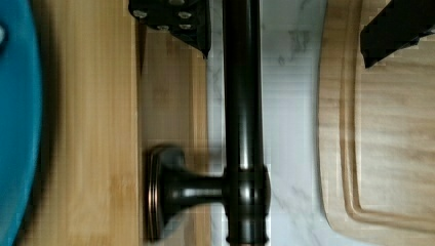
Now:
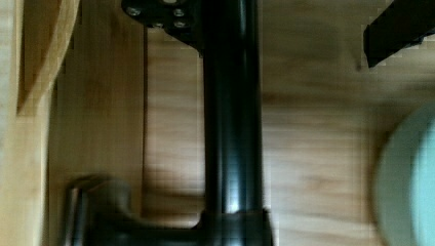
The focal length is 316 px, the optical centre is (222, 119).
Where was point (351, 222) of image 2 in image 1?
out of view
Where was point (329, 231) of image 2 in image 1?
out of view
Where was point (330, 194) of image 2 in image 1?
out of view
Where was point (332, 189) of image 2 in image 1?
out of view
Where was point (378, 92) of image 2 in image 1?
out of view
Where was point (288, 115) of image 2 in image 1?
out of view
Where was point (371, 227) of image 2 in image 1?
out of view
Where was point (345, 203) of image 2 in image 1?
out of view
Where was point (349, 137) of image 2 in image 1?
out of view
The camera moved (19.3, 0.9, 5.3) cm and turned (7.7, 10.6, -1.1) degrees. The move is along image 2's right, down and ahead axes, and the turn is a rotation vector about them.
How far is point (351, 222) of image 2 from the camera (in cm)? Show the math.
Same point in image 1: out of view, so can't triangulate
Depth by eye ≈ 17.5 cm
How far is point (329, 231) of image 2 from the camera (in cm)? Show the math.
Same point in image 1: out of view, so can't triangulate
Depth by eye ≈ 17.5 cm
